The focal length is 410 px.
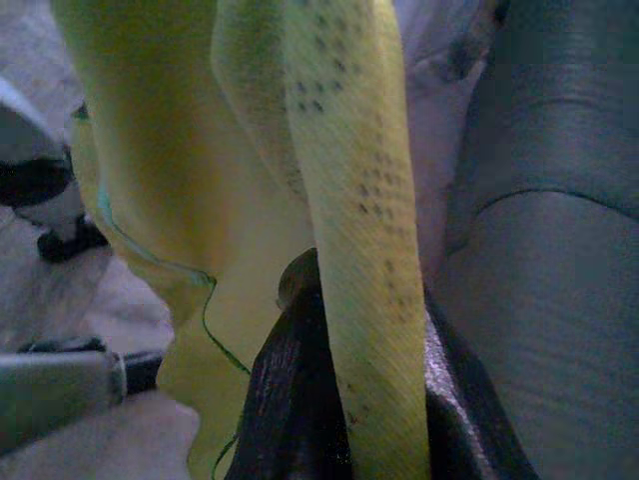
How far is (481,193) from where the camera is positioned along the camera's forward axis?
60.6 centimetres

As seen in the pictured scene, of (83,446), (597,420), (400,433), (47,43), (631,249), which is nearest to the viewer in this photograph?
(400,433)

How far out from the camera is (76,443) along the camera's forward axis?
64.9 cm

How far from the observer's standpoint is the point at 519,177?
1.804ft

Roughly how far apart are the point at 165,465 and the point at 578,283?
2.222 ft

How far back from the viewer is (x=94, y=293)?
732 mm

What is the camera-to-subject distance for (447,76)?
1.09m

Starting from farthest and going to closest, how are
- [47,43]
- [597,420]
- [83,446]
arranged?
1. [47,43]
2. [83,446]
3. [597,420]

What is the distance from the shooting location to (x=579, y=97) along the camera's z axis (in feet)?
1.86

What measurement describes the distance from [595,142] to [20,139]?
692 mm

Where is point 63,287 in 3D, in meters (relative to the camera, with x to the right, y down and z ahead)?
(-0.463, 0.090, 0.726)

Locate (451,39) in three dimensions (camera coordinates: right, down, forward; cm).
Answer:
(35.2, -52.5, 106.0)

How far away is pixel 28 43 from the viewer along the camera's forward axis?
0.87 metres

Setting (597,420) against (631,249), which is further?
(631,249)

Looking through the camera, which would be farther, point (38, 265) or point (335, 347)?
point (38, 265)

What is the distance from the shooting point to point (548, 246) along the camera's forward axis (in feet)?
1.62

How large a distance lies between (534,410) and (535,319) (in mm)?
98

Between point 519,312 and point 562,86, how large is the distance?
34.8cm

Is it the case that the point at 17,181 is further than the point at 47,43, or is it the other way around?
the point at 47,43

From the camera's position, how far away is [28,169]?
1.440ft

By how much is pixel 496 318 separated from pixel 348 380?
1.574ft

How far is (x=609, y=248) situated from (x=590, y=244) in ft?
0.09

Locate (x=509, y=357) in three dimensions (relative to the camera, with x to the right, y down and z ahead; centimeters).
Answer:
(21.3, 13.3, 44.7)
